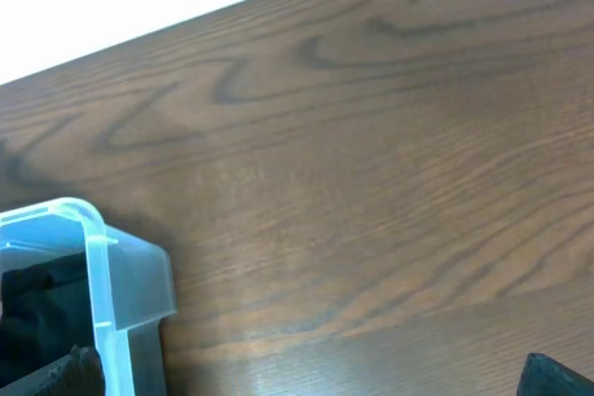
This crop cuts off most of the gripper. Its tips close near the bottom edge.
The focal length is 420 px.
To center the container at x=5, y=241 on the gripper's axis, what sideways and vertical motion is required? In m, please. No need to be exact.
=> left 0.23 m and down 0.06 m
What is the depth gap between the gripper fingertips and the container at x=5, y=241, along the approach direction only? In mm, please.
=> 206 mm
